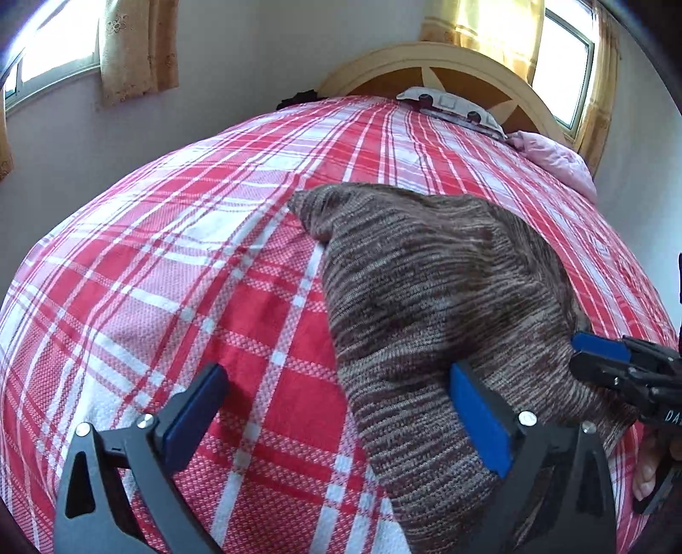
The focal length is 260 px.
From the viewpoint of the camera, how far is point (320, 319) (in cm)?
14.0

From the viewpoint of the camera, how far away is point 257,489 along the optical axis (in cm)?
7.9

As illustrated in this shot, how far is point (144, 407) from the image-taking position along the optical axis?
90 millimetres

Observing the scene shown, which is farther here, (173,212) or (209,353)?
(173,212)

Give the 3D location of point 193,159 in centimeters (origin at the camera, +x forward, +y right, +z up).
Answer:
(29.9, -19.8, 18.6)

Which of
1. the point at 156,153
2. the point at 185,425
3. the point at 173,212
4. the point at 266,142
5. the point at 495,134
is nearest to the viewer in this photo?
the point at 185,425

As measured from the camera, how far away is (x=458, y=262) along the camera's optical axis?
12.1 cm

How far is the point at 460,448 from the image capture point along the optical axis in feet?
0.260

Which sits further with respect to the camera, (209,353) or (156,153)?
(156,153)

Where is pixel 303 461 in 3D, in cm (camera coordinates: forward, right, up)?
(9.1, -1.2, -7.1)

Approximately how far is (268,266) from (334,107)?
0.869 metres

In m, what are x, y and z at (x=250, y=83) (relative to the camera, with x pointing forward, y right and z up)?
(1.346, -0.583, 1.463)

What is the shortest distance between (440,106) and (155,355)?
149.6 cm

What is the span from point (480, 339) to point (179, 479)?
0.150 meters

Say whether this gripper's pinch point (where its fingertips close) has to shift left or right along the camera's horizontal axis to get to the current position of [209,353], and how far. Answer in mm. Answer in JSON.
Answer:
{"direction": "left", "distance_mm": 61}

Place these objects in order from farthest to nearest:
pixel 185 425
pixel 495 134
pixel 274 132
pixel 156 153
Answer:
pixel 495 134 → pixel 156 153 → pixel 274 132 → pixel 185 425

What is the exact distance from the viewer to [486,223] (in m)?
0.165

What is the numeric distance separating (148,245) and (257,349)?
0.414ft

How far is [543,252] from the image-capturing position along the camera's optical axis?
161 millimetres

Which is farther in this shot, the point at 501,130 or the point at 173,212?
the point at 501,130

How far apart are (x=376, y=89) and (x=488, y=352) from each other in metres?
1.799

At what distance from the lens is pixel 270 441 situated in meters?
0.095

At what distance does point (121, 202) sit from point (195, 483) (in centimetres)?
28.7

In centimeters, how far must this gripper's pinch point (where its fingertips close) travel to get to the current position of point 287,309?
3.7

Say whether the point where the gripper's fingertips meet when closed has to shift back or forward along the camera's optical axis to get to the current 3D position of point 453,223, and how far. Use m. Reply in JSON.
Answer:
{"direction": "forward", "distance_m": 0.024}

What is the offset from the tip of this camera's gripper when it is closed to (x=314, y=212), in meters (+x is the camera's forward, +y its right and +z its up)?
(0.036, -0.012, 0.086)

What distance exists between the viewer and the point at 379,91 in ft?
4.310
